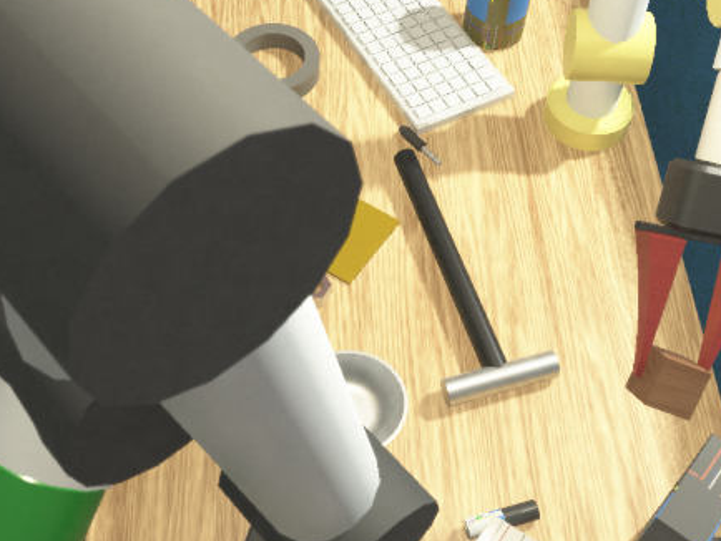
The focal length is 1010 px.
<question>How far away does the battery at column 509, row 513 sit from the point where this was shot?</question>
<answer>0.866 m</answer>
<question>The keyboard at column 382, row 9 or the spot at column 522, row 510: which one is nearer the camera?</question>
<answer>the spot at column 522, row 510</answer>
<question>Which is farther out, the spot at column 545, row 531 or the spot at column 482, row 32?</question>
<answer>the spot at column 482, row 32</answer>
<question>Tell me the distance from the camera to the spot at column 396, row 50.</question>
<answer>1.183 m</answer>
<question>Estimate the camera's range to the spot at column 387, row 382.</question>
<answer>0.935 m</answer>
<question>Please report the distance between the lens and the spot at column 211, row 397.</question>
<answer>0.408 m</answer>
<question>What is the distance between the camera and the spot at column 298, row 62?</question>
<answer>1.192 m</answer>
